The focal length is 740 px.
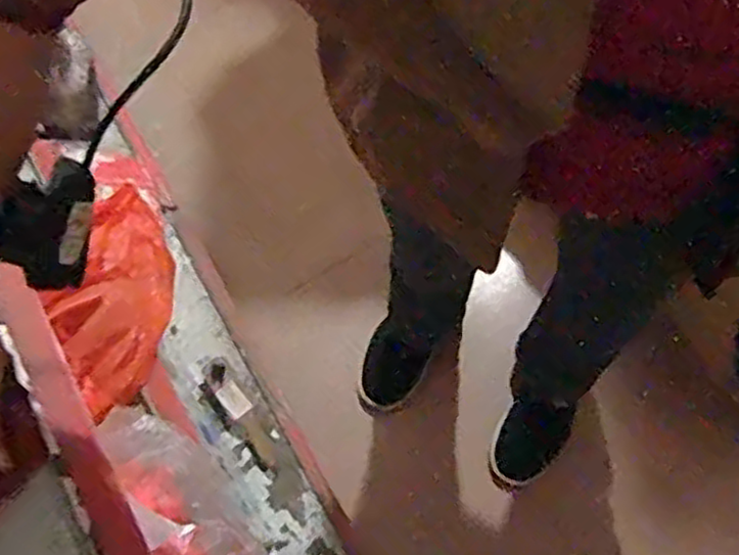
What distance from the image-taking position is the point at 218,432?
1.039 metres

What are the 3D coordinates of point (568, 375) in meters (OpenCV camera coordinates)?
(0.322, 0.159, 1.173)

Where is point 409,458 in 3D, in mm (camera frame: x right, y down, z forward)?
(63, 284, 1155)

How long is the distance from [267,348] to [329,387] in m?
0.120

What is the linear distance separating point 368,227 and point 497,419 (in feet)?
1.309

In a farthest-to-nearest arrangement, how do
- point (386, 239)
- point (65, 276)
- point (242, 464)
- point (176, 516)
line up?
point (386, 239) > point (242, 464) > point (176, 516) > point (65, 276)

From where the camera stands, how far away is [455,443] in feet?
3.824

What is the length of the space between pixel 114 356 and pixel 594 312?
0.730 metres

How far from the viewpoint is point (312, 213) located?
1297 millimetres

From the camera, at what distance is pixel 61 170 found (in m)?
0.416

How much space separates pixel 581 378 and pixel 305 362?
445mm

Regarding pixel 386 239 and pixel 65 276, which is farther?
pixel 386 239

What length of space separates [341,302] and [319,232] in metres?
0.133

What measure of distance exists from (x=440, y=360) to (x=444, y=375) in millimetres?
27

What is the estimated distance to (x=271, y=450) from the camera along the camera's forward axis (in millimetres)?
1041

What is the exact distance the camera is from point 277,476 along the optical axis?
40.32 inches

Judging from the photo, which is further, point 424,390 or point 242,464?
point 424,390

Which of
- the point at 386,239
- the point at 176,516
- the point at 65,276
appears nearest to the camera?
the point at 65,276

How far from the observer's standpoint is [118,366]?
793 millimetres

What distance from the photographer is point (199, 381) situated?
1077mm

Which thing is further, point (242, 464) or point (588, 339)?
point (588, 339)

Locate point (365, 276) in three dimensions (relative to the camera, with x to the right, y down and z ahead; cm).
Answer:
(-0.5, -0.1, 126.4)

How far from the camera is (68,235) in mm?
414
